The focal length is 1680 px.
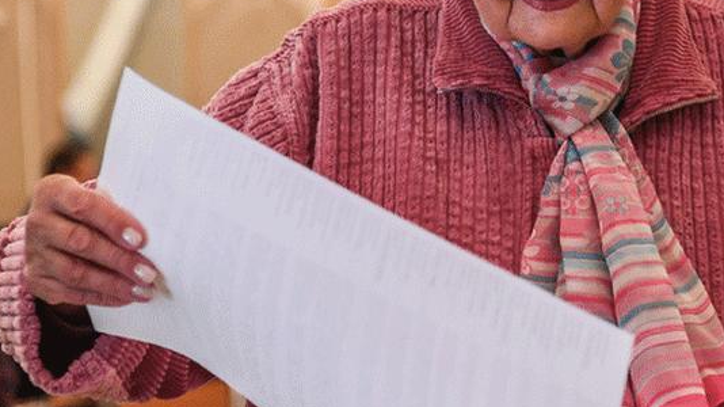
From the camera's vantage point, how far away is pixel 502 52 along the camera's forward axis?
139 centimetres

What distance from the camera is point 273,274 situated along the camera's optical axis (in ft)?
3.22

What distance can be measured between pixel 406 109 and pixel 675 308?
298 mm

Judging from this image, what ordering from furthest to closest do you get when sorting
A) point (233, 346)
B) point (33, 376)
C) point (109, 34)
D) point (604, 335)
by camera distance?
1. point (109, 34)
2. point (33, 376)
3. point (233, 346)
4. point (604, 335)

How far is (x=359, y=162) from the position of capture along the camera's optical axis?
4.62ft

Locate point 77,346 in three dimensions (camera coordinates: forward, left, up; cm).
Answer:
(130, 22, -11)

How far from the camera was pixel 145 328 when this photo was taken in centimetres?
114

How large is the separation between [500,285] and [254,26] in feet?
29.0

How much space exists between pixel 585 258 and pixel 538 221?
6 centimetres

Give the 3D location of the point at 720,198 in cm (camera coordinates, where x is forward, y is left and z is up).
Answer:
(141, -30, 0)

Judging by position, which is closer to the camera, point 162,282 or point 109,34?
point 162,282

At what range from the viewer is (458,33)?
1.40 m

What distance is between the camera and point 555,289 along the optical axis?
51.4 inches

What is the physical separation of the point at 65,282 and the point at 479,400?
0.37 m

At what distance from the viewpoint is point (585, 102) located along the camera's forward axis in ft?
4.39

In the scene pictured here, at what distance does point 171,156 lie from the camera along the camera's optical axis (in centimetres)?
103

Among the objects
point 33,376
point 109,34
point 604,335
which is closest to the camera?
point 604,335

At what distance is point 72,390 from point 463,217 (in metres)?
0.34

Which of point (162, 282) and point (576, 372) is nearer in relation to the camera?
point (576, 372)

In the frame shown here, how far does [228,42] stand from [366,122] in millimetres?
8243

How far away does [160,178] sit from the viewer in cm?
104

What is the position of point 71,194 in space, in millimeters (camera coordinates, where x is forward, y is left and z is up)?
(1115, 190, 6)

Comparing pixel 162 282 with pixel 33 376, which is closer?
pixel 162 282
